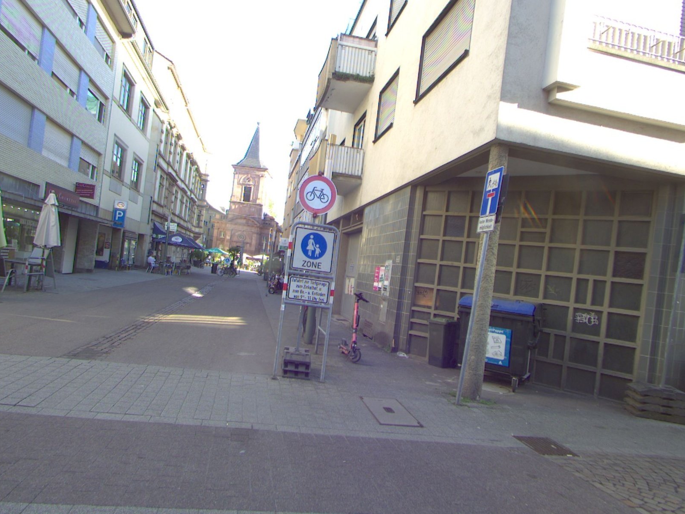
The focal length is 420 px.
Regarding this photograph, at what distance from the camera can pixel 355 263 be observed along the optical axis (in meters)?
15.4

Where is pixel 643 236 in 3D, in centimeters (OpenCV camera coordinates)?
(497, -32, 729)

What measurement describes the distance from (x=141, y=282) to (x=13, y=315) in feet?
45.2

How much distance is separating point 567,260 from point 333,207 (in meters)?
4.47

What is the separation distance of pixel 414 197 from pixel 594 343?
4.33 metres

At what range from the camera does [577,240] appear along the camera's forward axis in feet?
25.6

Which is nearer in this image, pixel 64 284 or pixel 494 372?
pixel 494 372

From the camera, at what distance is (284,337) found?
972 cm

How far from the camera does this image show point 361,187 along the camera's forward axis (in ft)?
45.1

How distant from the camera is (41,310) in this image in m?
8.86

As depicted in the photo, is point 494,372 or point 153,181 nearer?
point 494,372

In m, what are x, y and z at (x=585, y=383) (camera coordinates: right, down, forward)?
(4.18, 2.11, 7.50)

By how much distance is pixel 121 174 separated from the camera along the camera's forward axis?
82.1 ft

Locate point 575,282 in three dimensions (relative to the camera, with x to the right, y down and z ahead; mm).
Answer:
(4091, 431, 7669)

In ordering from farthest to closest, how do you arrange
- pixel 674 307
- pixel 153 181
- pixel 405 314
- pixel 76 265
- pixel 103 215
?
pixel 153 181 → pixel 103 215 → pixel 76 265 → pixel 405 314 → pixel 674 307

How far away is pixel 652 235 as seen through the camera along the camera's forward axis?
717 centimetres

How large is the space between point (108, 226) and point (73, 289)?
11.0m

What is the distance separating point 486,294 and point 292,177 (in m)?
39.8

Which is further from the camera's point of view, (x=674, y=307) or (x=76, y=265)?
(x=76, y=265)

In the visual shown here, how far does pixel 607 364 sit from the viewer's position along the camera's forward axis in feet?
24.2

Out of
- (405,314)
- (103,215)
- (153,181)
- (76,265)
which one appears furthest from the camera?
(153,181)

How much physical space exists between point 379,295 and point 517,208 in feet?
12.7

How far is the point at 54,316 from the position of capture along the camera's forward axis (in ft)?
28.0
